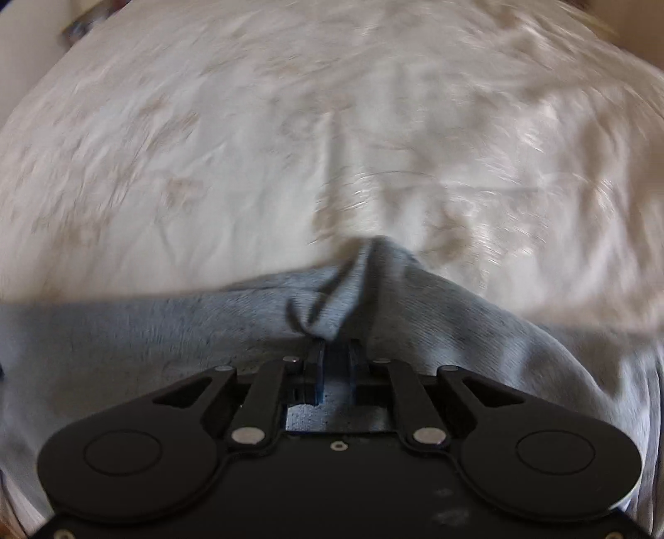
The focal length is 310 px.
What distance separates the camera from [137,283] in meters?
0.213

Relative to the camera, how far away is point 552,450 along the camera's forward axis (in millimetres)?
46

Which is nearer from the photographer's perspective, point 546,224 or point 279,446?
point 279,446

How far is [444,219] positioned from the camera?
8.25 inches

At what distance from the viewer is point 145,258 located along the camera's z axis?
22.2cm

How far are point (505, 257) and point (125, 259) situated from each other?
30.6 centimetres

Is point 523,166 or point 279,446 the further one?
point 523,166

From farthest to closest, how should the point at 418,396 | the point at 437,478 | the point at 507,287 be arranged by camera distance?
1. the point at 507,287
2. the point at 418,396
3. the point at 437,478

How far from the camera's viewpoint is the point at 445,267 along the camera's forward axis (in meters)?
0.197

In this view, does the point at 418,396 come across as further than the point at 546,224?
No

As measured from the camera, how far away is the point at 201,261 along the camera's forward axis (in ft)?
0.700

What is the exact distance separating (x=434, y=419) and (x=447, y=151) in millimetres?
228

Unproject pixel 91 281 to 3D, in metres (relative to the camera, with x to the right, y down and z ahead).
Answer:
(-0.231, 0.001, 0.221)

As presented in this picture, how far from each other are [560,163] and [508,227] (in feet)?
0.358

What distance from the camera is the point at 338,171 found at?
0.235 meters

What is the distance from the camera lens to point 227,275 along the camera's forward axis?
20.6 centimetres

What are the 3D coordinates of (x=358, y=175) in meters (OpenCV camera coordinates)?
(0.014, -0.081, 0.231)

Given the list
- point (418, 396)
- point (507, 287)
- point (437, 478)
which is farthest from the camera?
point (507, 287)

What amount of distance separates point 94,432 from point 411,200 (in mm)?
221

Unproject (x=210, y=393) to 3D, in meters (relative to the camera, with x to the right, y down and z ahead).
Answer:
(-0.034, 0.030, 0.073)

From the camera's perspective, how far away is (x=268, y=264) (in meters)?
0.206

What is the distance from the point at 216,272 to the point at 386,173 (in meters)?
0.147

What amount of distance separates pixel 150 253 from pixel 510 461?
267 mm
